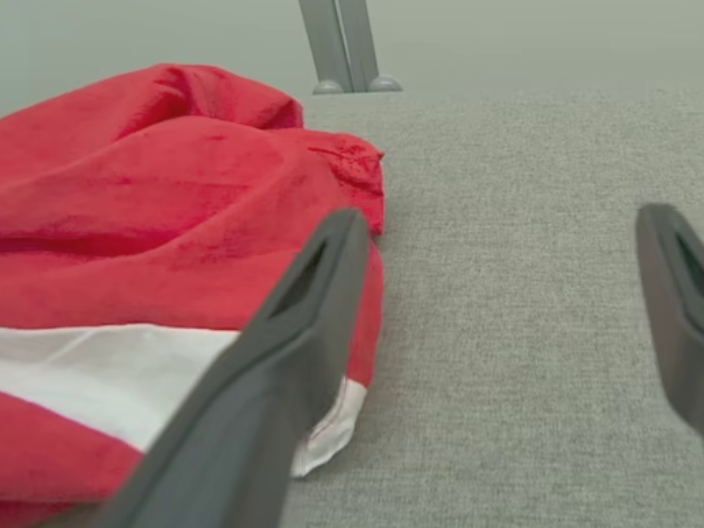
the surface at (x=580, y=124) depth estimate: 0.36m
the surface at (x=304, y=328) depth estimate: 0.09m
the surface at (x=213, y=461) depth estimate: 0.07m
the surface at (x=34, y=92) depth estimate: 0.89m
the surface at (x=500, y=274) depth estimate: 0.27m
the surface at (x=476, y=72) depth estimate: 0.75m
